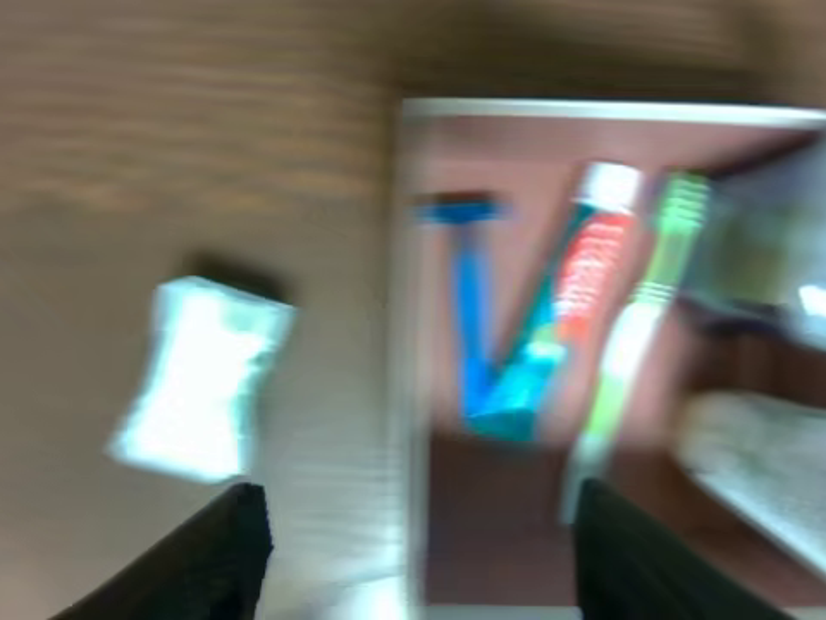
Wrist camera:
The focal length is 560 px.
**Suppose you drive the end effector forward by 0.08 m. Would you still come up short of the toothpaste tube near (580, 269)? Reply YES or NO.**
YES

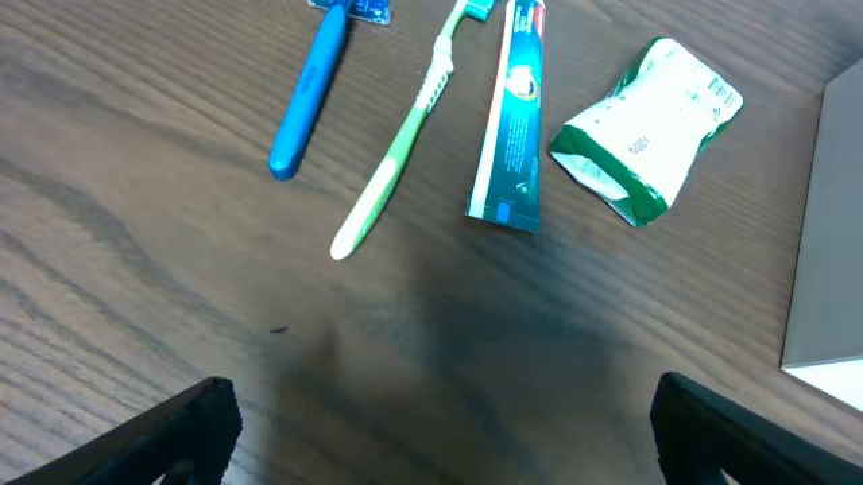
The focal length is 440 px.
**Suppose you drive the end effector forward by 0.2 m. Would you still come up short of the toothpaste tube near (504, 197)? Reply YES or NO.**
NO

